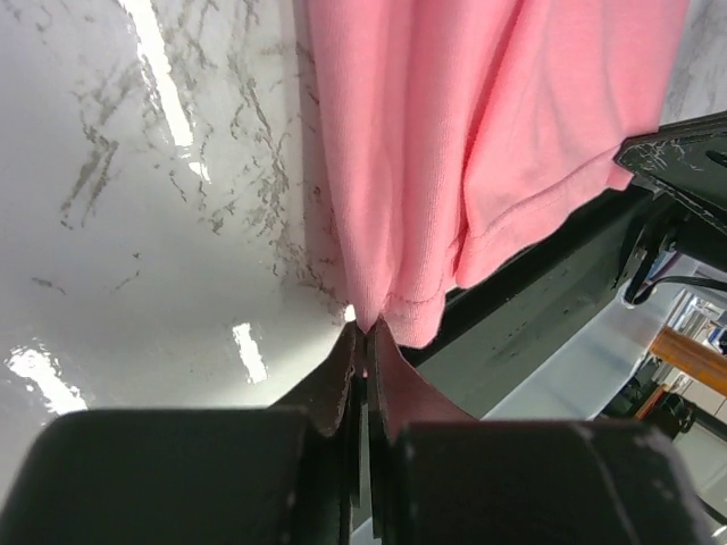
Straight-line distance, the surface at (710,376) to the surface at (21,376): 93.0 cm.
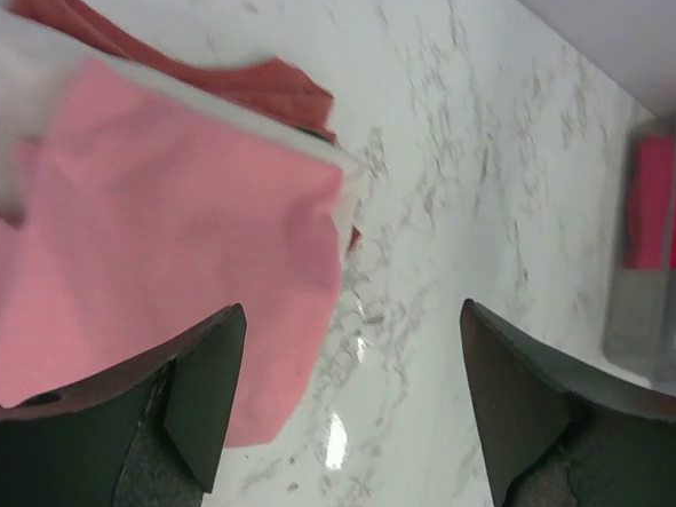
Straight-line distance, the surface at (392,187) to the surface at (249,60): 17.4 cm.
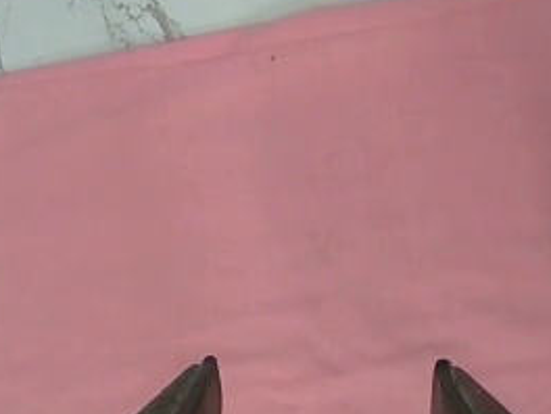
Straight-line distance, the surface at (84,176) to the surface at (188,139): 4.8 cm.
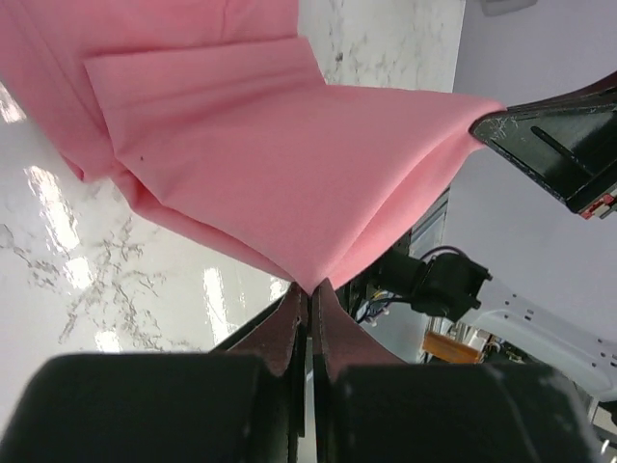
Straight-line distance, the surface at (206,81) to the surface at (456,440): 25.5 cm.
